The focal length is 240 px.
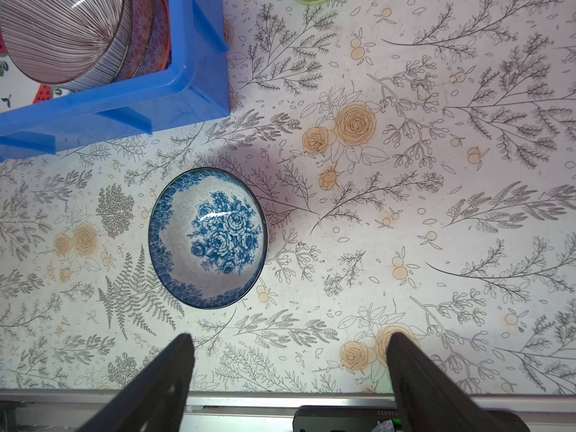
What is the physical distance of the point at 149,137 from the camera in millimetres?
295

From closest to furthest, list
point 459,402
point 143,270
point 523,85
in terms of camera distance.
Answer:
point 459,402, point 523,85, point 143,270

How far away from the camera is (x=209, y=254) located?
260 mm

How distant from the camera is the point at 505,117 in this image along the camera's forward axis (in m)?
0.206

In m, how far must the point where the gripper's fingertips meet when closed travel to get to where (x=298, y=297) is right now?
0.160

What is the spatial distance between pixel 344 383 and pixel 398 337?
0.627 ft

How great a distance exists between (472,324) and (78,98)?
37.4cm

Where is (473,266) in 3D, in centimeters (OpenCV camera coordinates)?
(16.5, 4.2, 21.4)

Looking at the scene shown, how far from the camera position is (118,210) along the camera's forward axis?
0.308 metres

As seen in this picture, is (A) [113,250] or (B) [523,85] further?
(A) [113,250]

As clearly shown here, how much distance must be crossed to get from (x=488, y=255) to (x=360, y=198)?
0.118 m

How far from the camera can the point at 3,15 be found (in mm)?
187

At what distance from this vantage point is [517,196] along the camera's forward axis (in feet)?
0.672

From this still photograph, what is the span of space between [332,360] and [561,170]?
0.834ft

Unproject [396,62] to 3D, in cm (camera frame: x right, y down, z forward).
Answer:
(10.3, -13.7, 22.7)

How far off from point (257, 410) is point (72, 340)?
0.871 ft

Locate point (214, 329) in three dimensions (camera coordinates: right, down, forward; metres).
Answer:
(-0.083, 0.119, 0.277)

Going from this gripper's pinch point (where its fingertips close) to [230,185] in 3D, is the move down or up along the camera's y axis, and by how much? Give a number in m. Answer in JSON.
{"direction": "up", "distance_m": 0.076}

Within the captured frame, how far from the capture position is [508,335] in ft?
0.683

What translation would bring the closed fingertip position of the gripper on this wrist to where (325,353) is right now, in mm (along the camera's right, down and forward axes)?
(38, 81, 151)

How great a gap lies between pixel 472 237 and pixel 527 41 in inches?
6.40

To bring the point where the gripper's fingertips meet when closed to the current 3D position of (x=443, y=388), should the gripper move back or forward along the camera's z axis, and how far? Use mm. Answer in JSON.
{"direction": "back", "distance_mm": 29}

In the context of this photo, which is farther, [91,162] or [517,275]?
[91,162]

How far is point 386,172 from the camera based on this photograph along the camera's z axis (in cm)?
23.0

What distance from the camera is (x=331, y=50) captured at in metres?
0.241

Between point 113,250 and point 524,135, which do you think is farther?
point 113,250

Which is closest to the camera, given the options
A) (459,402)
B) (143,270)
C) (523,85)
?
(459,402)
